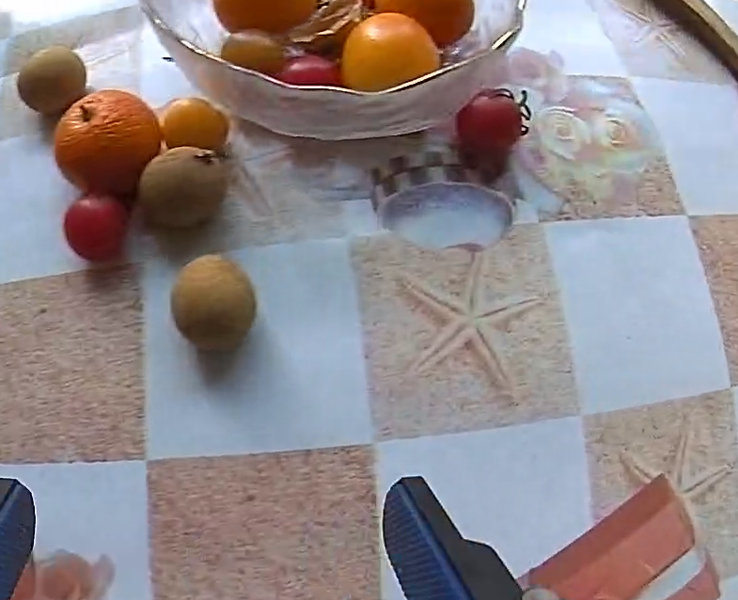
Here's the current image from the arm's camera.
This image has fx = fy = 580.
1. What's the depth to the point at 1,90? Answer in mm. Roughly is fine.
197 mm.
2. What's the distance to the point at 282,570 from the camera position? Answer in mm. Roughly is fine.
147 mm.
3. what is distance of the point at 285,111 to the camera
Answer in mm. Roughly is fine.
156 mm.
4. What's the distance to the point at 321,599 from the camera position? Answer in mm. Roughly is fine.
145 mm.
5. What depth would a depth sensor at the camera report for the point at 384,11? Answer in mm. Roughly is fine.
185 mm.
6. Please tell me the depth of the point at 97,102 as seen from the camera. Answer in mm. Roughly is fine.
161 mm.
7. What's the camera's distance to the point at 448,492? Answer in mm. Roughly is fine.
158 mm.
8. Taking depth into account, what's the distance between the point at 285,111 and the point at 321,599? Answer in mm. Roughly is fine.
137 mm.
